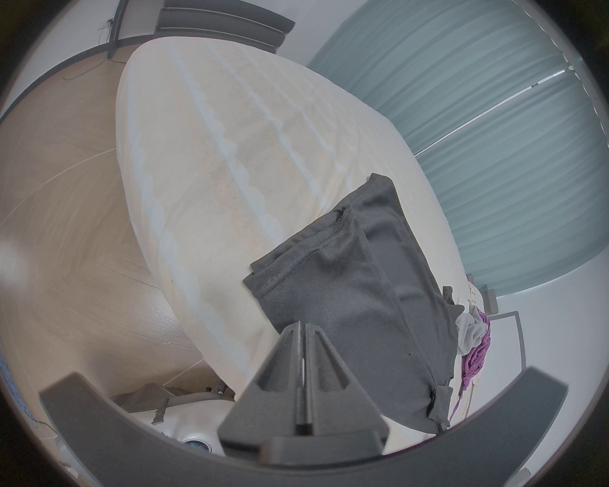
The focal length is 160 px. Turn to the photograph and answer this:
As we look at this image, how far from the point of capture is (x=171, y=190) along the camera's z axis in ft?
0.32

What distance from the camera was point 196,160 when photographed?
4.34 inches

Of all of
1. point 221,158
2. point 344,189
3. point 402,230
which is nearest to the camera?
point 221,158

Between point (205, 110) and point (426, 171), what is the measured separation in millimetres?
1674

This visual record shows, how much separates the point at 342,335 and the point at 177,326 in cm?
48.7

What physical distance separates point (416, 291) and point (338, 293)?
20.6cm

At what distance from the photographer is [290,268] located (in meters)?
0.12

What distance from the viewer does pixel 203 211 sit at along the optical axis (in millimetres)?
106

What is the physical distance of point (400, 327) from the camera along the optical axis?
17.2 centimetres

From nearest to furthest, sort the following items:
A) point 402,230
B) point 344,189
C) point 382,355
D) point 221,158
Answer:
point 221,158 → point 382,355 → point 344,189 → point 402,230

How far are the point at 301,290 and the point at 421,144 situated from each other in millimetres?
1688

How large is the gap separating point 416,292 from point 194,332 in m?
0.32

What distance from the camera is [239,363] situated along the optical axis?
9.7 cm

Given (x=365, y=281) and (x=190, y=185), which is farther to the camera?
(x=365, y=281)

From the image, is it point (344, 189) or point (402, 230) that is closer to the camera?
point (344, 189)

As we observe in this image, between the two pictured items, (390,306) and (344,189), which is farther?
(344,189)

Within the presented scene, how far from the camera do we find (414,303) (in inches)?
9.37

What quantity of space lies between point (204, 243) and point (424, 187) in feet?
3.15

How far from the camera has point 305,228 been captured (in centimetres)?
14.4

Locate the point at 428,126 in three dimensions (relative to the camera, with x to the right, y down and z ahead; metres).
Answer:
(1.058, -0.991, 1.000)

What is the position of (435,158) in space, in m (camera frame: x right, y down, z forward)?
(1.137, -0.735, 1.078)

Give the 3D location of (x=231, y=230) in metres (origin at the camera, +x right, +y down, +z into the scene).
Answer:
(-0.053, -0.009, 0.114)

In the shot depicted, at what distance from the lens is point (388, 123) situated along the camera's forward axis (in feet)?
2.76
